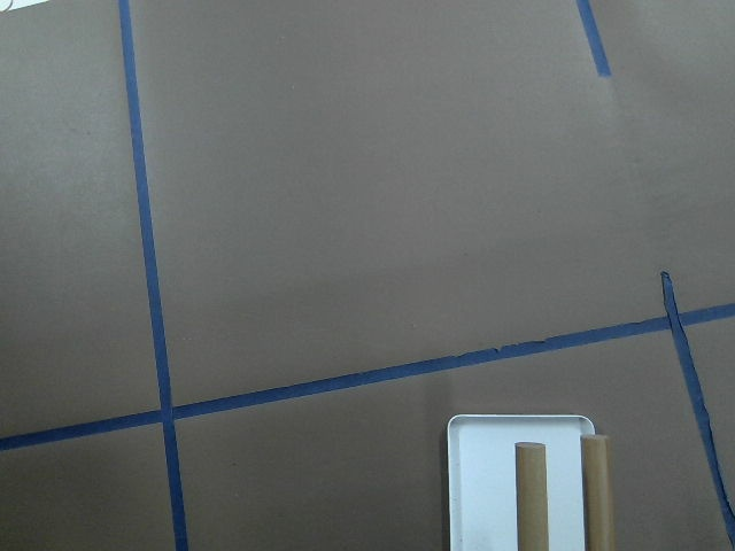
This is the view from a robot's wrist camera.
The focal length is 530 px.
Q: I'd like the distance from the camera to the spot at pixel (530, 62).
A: 44.9 cm.
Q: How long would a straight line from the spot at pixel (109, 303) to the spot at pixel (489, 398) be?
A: 32.0 cm.
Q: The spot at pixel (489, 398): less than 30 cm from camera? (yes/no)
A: No.
